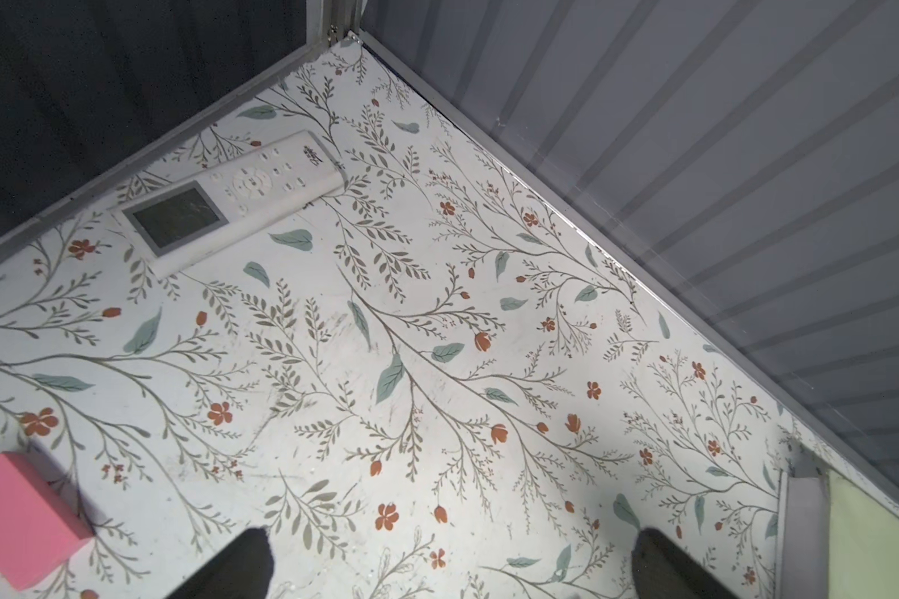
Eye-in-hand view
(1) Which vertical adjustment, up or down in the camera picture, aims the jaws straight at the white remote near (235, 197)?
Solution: Up
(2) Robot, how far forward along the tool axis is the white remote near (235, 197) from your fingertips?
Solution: Roughly 22.9 centimetres
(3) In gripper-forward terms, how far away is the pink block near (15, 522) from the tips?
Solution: Roughly 6.8 centimetres
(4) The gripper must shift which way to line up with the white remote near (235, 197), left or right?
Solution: Left
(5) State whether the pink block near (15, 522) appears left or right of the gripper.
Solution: Left
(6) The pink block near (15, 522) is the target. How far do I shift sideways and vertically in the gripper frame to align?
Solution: 21.9 centimetres left and 7.9 centimetres down
